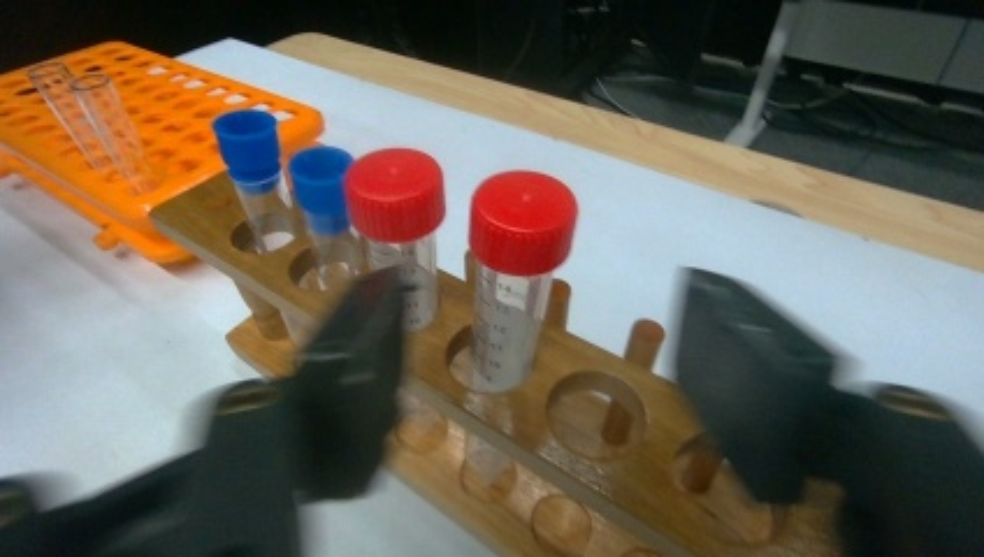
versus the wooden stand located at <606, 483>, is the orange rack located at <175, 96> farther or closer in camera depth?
farther
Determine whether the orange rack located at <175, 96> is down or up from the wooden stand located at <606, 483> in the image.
up
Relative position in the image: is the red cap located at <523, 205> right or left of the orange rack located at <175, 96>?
right
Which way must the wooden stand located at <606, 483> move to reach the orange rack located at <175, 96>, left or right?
left
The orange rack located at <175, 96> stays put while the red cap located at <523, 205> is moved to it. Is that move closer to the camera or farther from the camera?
farther
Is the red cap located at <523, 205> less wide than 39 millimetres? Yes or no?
yes
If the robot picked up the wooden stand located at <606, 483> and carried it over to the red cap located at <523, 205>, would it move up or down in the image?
up
